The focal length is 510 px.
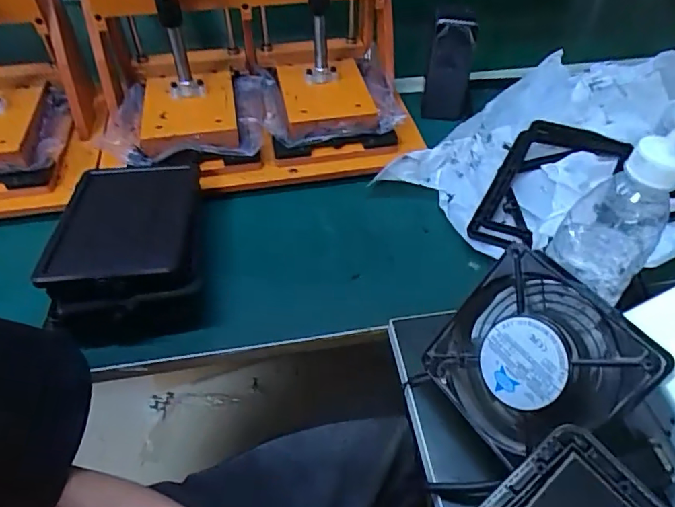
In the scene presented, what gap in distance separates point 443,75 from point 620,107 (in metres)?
0.218

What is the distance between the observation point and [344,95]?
61.1cm

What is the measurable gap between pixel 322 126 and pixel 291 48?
0.566 ft

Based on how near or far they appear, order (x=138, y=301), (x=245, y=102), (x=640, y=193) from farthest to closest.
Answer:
1. (x=245, y=102)
2. (x=138, y=301)
3. (x=640, y=193)

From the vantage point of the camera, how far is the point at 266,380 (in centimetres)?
125.0

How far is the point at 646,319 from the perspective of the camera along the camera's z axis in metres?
0.332

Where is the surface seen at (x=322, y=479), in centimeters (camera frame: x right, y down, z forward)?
(-1.4, 21.1, 47.7)

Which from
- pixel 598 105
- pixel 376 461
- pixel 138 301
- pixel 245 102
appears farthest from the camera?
pixel 245 102

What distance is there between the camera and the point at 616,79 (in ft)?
1.774

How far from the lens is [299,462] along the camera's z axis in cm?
49.3

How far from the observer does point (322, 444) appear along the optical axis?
0.504 m

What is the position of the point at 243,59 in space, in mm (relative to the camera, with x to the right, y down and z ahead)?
(-124, -258, 687)

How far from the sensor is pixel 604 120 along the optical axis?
54.2 cm

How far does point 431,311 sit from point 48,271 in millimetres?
323

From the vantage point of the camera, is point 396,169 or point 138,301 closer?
point 138,301

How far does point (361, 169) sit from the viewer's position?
1.968 ft

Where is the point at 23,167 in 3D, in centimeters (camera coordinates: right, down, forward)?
(-33.1, -9.0, 55.1)

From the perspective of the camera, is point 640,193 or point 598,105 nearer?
point 640,193

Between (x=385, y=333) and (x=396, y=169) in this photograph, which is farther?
(x=396, y=169)

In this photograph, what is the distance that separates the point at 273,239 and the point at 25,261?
0.904ft

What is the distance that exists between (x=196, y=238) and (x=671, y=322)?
1.360 feet

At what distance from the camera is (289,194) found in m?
0.591

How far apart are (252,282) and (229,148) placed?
0.157 meters
